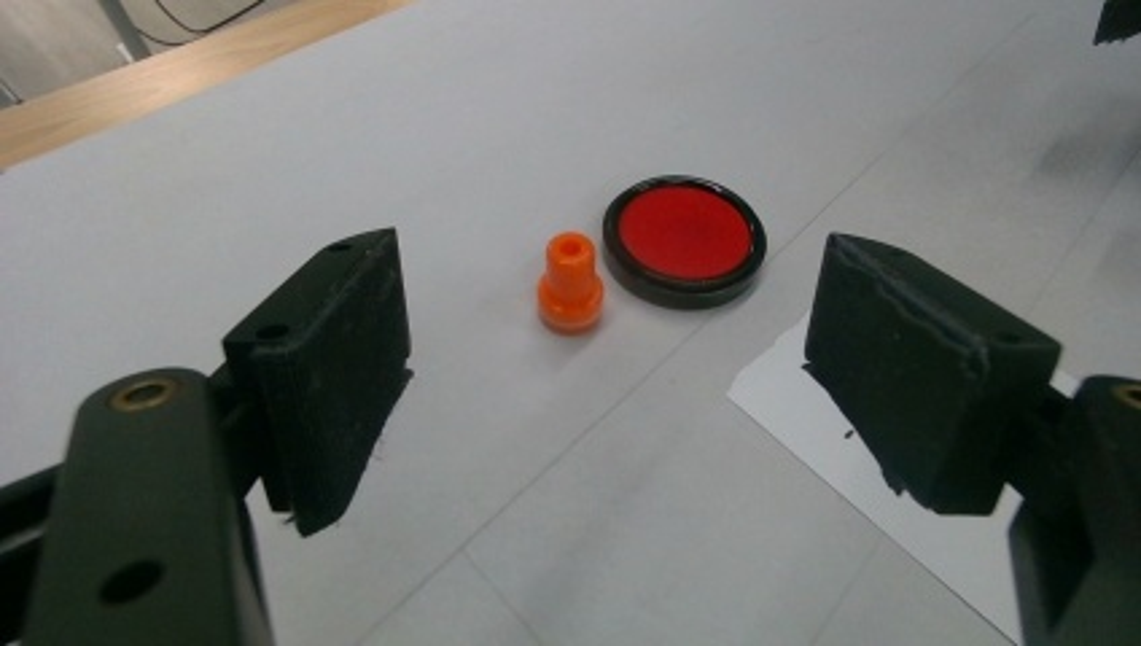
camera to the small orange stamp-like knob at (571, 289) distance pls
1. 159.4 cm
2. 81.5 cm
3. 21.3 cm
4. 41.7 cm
3.
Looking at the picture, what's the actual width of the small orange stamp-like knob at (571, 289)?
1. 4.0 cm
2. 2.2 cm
2.
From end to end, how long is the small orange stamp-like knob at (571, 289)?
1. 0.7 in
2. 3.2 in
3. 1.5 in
3.
